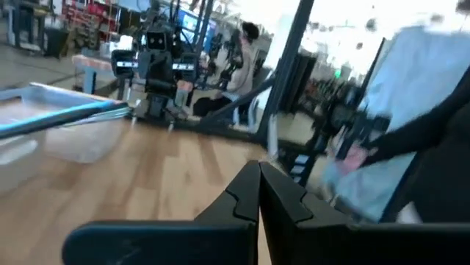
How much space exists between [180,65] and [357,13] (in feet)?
9.693

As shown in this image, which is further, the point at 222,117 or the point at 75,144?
the point at 222,117

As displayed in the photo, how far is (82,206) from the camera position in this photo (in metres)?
0.307

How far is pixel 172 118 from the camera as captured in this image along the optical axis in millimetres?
713

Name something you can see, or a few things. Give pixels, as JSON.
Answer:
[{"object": "blurred seated person", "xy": [246, 54]}]

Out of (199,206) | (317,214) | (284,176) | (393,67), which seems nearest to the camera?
(317,214)

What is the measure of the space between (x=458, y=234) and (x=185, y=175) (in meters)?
0.442

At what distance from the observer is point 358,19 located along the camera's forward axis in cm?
276.7

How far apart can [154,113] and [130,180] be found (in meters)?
0.334

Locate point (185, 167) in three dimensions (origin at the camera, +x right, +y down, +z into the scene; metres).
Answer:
(-0.102, 0.067, 0.479)

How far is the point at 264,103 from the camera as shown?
0.808 m

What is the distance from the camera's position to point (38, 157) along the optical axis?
0.365m

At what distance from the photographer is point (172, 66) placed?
0.563m

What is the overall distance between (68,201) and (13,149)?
10.1cm

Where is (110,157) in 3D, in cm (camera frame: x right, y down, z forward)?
(-22.8, 4.0, 42.9)

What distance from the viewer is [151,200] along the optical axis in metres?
0.359

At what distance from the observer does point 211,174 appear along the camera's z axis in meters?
0.488
